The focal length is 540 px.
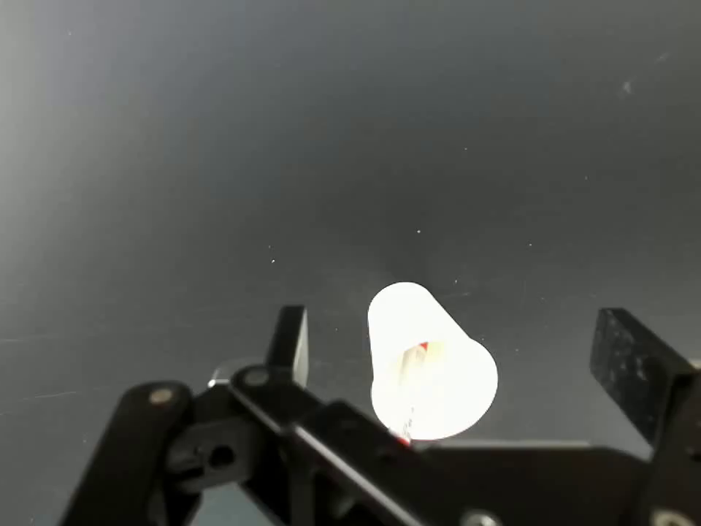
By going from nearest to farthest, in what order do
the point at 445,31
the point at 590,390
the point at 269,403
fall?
the point at 269,403 < the point at 445,31 < the point at 590,390

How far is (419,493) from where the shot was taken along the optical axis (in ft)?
0.243

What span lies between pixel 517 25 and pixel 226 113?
0.216 meters

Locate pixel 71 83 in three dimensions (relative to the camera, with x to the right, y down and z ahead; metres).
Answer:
(-0.186, -0.119, 0.359)

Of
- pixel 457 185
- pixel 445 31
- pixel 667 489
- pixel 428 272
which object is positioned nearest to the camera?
pixel 667 489

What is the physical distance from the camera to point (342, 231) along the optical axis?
43.0 centimetres

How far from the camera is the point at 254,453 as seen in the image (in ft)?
0.381

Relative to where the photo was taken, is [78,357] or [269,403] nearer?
[269,403]

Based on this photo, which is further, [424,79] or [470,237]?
[470,237]

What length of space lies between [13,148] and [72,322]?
14.1cm

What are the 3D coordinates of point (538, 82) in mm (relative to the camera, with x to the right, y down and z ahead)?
(141, -135, 401)

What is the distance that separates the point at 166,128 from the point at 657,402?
1.139 ft

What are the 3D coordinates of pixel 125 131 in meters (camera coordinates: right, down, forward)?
(-0.157, -0.092, 0.376)

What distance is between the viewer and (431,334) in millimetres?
360

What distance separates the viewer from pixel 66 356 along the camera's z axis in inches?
17.48

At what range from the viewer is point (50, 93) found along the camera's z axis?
14.15 inches

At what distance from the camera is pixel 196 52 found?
1.186ft

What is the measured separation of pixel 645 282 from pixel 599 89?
0.622 feet

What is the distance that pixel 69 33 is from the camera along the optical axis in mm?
346

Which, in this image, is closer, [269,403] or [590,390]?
[269,403]

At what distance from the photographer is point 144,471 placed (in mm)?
87

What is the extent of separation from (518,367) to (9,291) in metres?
0.443

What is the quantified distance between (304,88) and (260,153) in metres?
0.056
